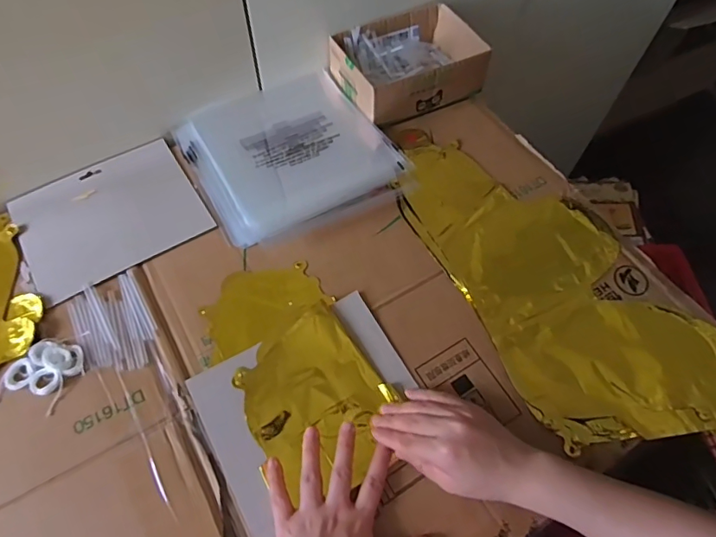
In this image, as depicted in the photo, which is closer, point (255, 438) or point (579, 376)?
point (255, 438)

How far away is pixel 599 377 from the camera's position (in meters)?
0.51

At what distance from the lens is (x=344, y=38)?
653mm

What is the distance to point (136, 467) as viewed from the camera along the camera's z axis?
0.45 metres

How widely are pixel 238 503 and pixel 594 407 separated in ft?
1.16

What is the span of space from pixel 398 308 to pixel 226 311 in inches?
7.19

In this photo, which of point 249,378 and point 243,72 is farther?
point 243,72

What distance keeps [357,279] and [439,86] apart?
29.2 centimetres

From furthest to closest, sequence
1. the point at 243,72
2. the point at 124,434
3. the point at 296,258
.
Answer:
the point at 243,72
the point at 296,258
the point at 124,434

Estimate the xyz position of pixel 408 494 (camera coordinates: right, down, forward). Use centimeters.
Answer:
(4.6, 20.5, 45.0)

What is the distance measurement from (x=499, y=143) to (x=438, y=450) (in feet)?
1.38

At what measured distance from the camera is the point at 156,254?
55.2cm

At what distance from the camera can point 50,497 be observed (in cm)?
43.0

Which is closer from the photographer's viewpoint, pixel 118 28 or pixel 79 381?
pixel 79 381

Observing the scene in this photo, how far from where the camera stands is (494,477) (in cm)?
41.6

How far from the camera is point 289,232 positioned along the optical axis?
573 millimetres

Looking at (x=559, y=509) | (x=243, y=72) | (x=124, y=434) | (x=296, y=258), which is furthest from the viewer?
(x=243, y=72)

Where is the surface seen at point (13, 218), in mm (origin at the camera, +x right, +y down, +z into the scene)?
(-402, -59, 571)

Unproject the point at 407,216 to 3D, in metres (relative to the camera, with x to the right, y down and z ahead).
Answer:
(0.060, -0.063, 0.586)

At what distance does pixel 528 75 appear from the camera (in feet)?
4.59

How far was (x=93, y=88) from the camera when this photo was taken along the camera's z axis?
592 mm

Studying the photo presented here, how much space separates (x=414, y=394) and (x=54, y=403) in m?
0.34

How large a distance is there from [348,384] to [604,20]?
1.20 m
